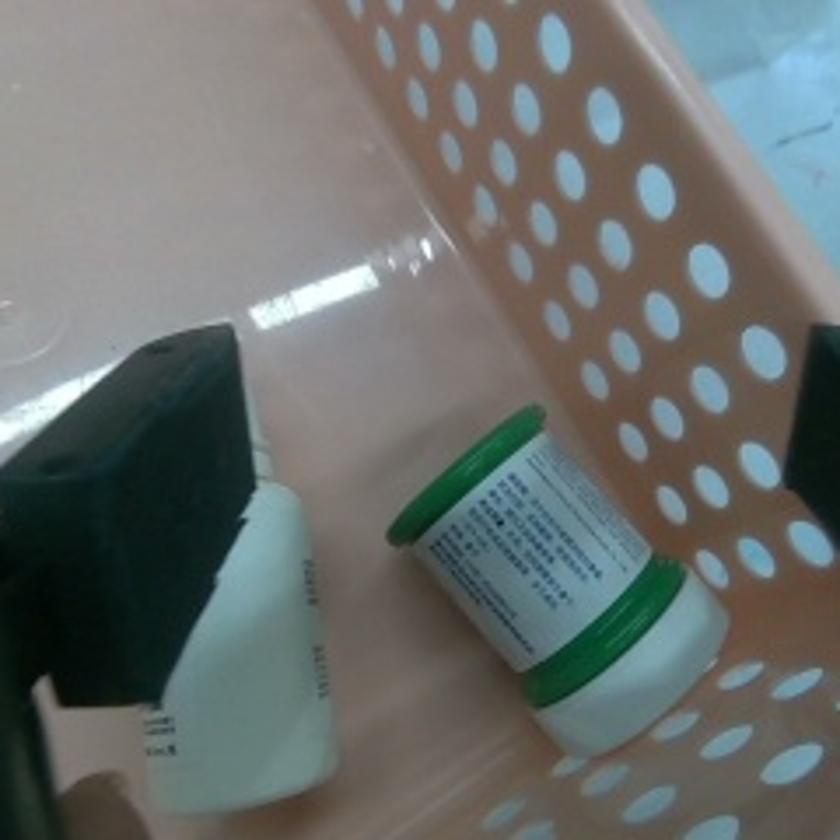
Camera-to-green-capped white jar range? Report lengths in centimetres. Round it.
13
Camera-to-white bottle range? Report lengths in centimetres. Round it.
12
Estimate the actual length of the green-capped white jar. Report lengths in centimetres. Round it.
5
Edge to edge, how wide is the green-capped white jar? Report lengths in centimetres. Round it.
3
